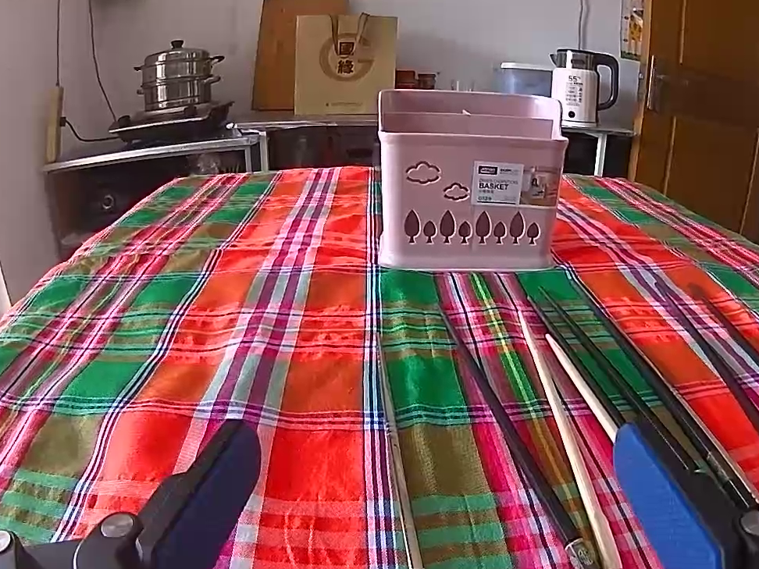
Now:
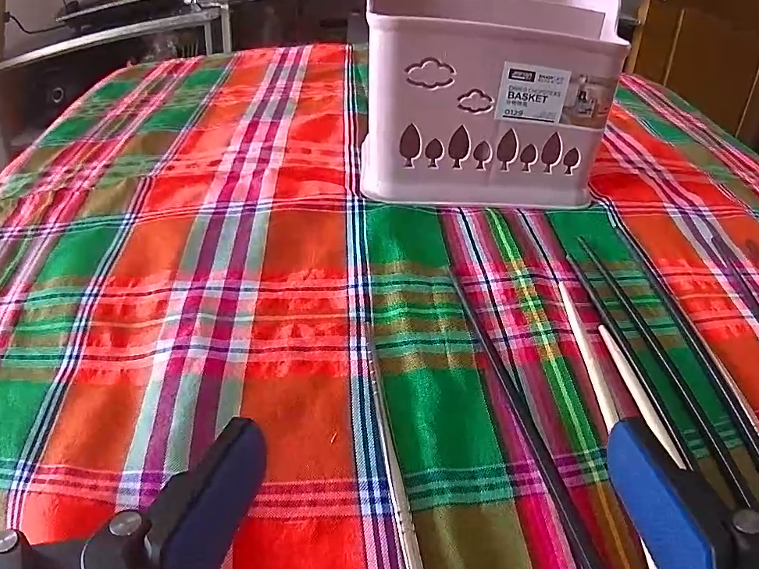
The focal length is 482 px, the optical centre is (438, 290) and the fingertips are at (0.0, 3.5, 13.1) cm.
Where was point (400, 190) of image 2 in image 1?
[406, 261]
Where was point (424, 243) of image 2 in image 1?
[421, 291]
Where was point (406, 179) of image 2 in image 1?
[410, 252]
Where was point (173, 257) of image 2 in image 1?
[241, 296]
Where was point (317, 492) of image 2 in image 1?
[335, 417]
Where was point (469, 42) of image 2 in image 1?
[449, 149]
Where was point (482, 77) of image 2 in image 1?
[459, 174]
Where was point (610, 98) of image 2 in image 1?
[556, 184]
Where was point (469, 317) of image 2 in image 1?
[449, 331]
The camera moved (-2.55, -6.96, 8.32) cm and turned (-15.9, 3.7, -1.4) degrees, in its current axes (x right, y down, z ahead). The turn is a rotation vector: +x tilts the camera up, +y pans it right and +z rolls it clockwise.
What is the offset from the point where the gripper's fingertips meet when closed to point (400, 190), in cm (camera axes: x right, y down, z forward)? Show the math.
Same point in image 1: (406, 261)
Lens distortion: small
With the camera's turn undone = (406, 261) rotated by (15.9, -3.7, 1.4) degrees = (374, 119)
Shift in y = 119 - 190 = -71 px
Pixels from centre = 119 - 290 = -171 px
Depth = (focal length * move down - pixels from centre * move ahead) / shift = (482 * (-6.96) - (-171) * 8.32) / (-71) = (-3354.72 - (-1422.72)) / (-71) = -1932 / (-71) = 27.2 cm
Right of the camera = (x - centre x) * depth / focal length = (400 - 438) * 27.2 / 482 = -2.1 cm
Down from the camera = (y - centre y) * depth / focal length = (190 - 290) * 27.2 / 482 = -5.6 cm
Offset = (right, down, depth) - fingertips = (-2.1, -5.6, 27.2) - (0.0, 3.5, 13.1) = (-2.1, -9.1, 14.1) cm
Between the fingers? no
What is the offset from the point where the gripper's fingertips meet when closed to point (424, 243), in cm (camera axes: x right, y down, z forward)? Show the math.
Same point in image 1: (421, 291)
Lens distortion: small
With the camera's turn undone = (421, 291) rotated by (15.9, -3.7, 1.4) degrees = (390, 153)
Shift in y = 153 - 243 = -90 px
Pixels from centre = 153 - 290 = -137 px
Depth = (focal length * move down - pixels from centre * move ahead) / shift = (482 * (-6.96) - (-137) * 8.32) / (-90) = (-3354.72 - (-1139.84)) / (-90) = -2214.88 / (-90) = 24.6 cm
Right of the camera = (x - centre x) * depth / focal length = (424 - 438) * 24.6 / 482 = -0.7 cm
Down from the camera = (y - centre y) * depth / focal length = (243 - 290) * 24.6 / 482 = -2.4 cm
Offset = (right, down, depth) - fingertips = (-0.7, -2.4, 24.6) - (0.0, 3.5, 13.1) = (-0.7, -5.9, 11.5) cm
Between the fingers? no
